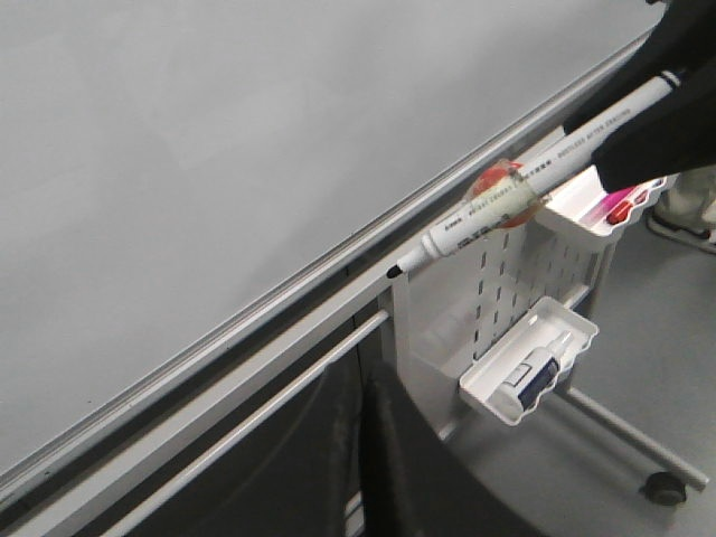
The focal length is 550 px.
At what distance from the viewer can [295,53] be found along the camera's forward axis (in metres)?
0.276

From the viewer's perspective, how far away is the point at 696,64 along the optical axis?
199mm

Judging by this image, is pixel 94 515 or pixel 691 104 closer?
pixel 691 104

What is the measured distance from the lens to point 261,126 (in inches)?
11.11

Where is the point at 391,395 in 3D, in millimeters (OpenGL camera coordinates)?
(6, -26, -96)

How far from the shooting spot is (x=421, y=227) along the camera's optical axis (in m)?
0.456

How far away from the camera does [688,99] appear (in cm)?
18.4

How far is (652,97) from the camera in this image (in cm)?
19.6

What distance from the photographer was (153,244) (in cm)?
26.9

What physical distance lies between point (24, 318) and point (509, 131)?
1.238 ft

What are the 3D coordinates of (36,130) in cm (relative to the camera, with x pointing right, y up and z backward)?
(-12.1, 4.3, -20.9)

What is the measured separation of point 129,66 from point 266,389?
0.254 metres

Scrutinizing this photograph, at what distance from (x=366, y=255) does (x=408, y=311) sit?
10.4 cm

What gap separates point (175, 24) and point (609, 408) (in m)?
1.229

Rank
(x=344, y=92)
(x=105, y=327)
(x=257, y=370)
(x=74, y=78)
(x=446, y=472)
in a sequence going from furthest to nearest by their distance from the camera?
(x=257, y=370)
(x=344, y=92)
(x=105, y=327)
(x=74, y=78)
(x=446, y=472)

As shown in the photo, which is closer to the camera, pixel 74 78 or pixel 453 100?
pixel 74 78

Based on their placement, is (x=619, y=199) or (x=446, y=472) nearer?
(x=446, y=472)

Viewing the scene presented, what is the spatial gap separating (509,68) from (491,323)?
35.5 centimetres

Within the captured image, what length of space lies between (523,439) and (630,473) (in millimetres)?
205

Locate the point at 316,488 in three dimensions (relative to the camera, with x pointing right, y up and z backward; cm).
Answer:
(-0.5, -3.0, -6.9)

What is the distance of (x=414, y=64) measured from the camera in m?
0.342

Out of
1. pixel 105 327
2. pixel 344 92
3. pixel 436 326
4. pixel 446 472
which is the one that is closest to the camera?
pixel 446 472

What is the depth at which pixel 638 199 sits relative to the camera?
60.4 cm
